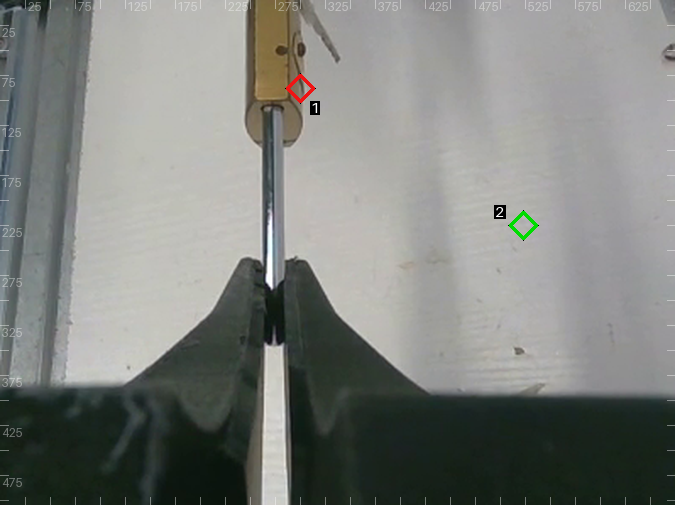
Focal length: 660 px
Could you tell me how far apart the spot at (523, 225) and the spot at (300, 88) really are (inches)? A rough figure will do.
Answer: about 7 in
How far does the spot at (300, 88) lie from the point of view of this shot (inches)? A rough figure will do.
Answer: about 5 in
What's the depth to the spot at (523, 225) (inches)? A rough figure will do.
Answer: about 12 in
